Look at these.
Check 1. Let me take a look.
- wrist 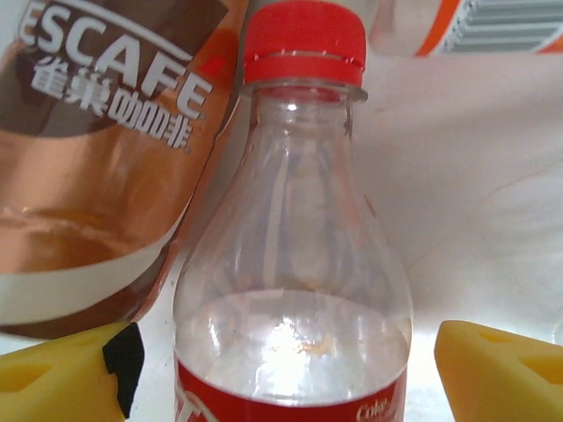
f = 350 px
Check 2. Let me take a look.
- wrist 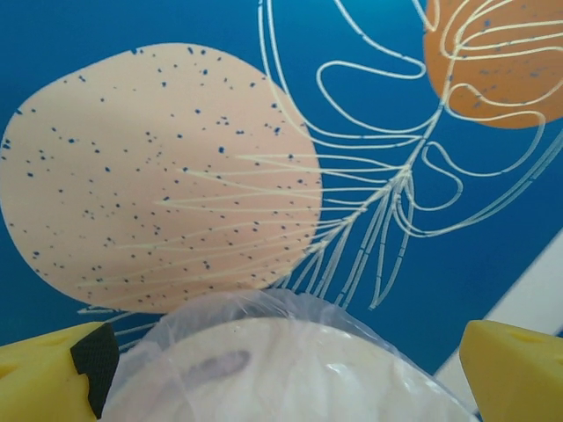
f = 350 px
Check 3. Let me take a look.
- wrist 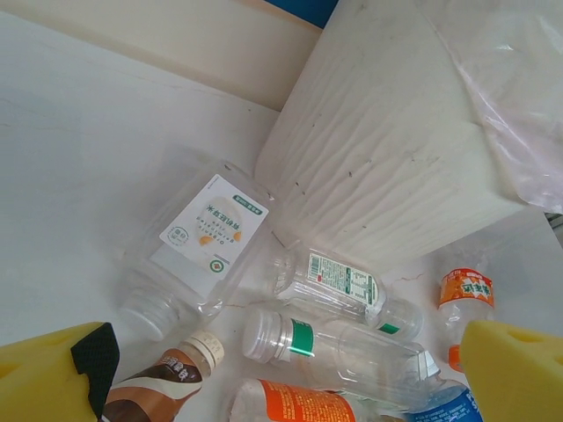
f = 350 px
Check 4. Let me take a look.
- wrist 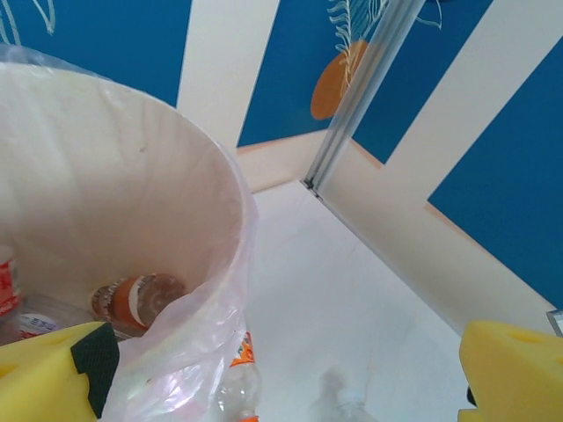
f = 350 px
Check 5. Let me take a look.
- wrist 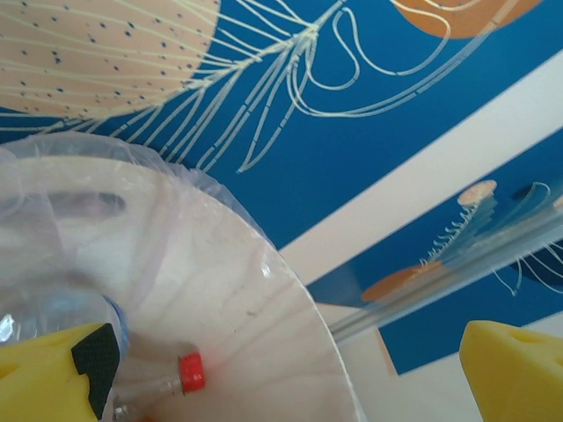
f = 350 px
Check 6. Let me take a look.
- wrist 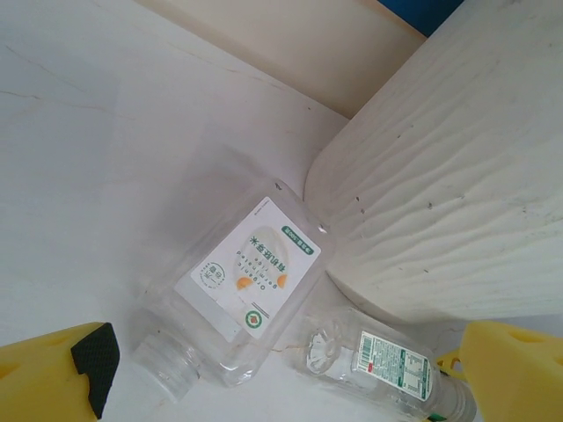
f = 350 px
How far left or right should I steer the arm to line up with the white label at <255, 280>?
2.0 cm to the left.
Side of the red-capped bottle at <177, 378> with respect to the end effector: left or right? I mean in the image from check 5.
Pretty sure it's left.
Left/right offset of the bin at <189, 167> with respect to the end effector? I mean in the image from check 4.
Around 8.5 cm to the left.
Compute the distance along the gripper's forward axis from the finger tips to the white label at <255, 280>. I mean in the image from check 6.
About 11.8 cm along the axis.
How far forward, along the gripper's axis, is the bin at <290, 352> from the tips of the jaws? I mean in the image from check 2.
About 9.7 cm along the axis.
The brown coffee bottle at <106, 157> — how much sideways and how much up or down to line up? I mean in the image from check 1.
Shift it 4.0 cm to the left and 5.0 cm up.
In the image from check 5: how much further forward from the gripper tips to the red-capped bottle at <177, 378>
It's 13.2 cm.
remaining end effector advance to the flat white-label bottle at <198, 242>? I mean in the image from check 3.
The flat white-label bottle at <198, 242> is 16.8 cm ahead.
